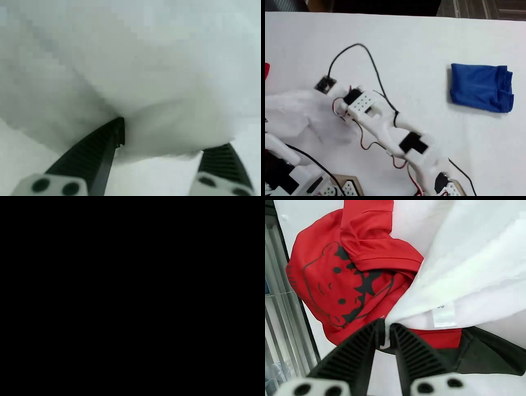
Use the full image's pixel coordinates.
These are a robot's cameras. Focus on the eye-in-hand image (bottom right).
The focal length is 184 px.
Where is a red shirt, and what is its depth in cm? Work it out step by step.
Pixel: (342, 282)
Edges: (303, 301), (393, 239)
Span in the image = sqrt((393 - 303)^2 + (301 - 239)^2) = 109 px
True span: about 16.3 cm
Depth = focal length * true span / span in the image = 184 * 16.3 / 109 = 27.5 cm
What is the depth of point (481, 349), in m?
0.236
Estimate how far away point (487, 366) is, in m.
0.240
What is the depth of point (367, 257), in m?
0.248
